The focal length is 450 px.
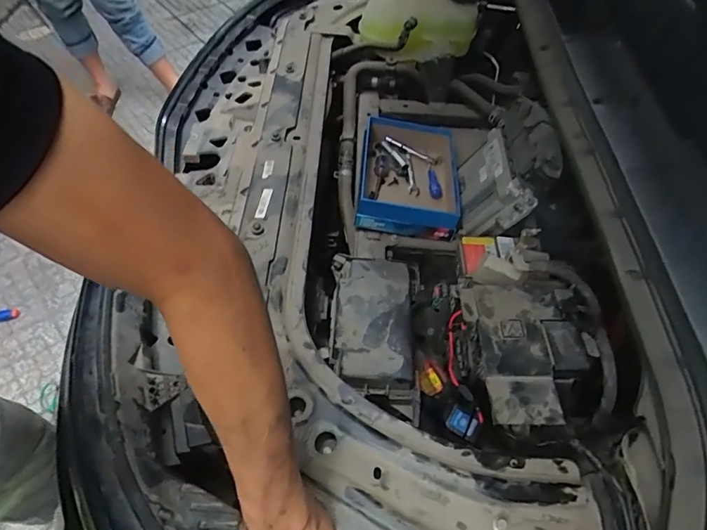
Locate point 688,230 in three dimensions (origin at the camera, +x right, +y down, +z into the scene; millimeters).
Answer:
(384, -39, 518)

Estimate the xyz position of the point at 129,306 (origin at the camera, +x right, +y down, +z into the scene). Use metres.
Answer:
(-0.320, 0.059, 0.652)

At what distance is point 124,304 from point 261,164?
0.300 metres

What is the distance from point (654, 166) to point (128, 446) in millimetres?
701

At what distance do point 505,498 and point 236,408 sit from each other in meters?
0.297

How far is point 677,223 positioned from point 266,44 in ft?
3.057

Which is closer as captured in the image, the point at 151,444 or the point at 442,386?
the point at 151,444

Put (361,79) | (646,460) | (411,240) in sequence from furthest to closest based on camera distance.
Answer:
(361,79) > (411,240) > (646,460)

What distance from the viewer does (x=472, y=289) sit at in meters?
0.617

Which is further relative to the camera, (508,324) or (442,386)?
(442,386)

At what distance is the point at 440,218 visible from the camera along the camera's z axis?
737 millimetres

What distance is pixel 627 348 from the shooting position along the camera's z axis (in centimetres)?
73.1

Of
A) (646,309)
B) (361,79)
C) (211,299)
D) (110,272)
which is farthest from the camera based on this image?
(361,79)

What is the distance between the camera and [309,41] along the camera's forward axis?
0.967 m

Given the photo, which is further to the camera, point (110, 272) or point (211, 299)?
point (211, 299)

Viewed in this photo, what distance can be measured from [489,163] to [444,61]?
0.953ft

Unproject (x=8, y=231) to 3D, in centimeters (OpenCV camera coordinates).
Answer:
(-17.6, -1.7, 23.4)

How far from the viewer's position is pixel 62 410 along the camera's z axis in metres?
0.550

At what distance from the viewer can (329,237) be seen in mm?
862

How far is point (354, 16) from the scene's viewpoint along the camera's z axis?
37.58 inches

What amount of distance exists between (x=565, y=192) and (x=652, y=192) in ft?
0.731

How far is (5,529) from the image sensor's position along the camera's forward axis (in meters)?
1.064

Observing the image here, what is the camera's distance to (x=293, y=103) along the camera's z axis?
2.751 feet
